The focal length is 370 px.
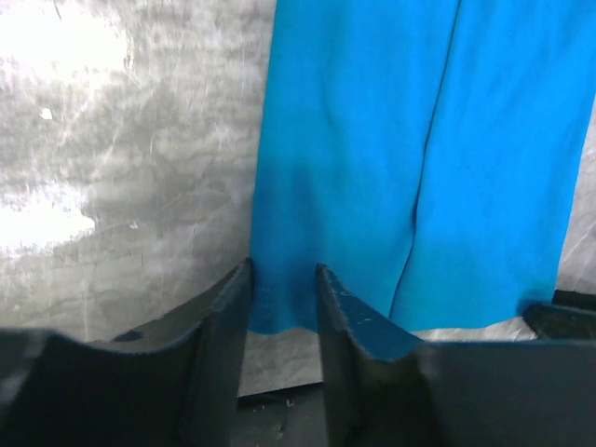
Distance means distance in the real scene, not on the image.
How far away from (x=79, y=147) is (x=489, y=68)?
182 mm

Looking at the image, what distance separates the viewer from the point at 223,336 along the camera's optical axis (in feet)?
0.319

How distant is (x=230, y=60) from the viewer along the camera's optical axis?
132 millimetres

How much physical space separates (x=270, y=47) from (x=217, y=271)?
0.292ft

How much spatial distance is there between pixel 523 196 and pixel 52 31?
228 mm

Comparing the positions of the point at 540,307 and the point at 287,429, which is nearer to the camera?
the point at 287,429

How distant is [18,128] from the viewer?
4.42 inches

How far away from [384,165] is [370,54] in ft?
0.154

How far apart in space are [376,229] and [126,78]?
0.384 ft

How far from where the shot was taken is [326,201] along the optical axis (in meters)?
0.156

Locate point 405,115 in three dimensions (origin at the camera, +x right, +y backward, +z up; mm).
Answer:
(49, -163, 50)

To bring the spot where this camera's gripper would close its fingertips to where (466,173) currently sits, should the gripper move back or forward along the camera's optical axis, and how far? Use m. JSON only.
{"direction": "forward", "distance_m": 0.035}

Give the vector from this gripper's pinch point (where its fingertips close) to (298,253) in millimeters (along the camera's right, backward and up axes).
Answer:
(7, -7, 6)

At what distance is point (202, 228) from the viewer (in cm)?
14.2

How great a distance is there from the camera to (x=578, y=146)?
20.8 cm

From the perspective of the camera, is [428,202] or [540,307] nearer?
[428,202]

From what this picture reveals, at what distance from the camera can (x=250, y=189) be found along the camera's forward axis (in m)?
0.146

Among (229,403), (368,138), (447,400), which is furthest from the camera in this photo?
(368,138)

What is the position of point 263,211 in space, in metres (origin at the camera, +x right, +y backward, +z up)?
(-0.014, -0.148, 0.006)

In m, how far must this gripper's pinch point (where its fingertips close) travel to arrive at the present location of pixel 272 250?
0.009

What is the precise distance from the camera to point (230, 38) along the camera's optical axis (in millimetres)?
130

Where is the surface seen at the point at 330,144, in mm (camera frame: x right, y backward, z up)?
(14, -152, 34)

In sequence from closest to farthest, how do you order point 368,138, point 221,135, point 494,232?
point 221,135, point 368,138, point 494,232

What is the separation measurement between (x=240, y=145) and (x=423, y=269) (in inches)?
4.34

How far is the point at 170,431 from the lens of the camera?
6.6 cm

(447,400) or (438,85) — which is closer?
(447,400)

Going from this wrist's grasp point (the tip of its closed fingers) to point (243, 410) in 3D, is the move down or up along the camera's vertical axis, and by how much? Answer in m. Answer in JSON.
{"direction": "down", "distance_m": 0.066}
